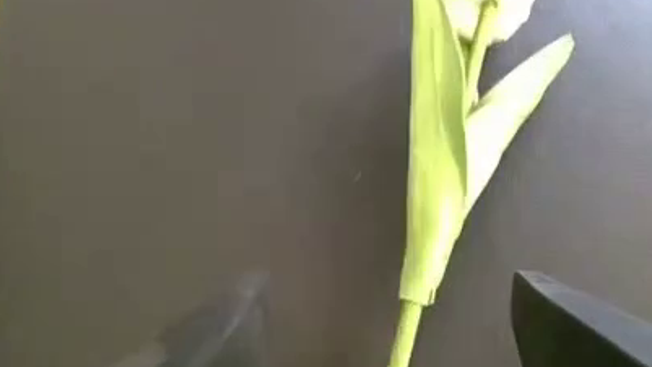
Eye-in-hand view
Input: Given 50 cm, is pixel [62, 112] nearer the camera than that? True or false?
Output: true
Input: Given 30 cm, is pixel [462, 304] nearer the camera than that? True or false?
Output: true
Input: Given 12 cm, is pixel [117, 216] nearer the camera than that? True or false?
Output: false
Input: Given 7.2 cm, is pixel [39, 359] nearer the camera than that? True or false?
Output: false
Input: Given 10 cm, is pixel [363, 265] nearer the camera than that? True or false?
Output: false
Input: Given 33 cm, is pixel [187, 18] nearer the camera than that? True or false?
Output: true
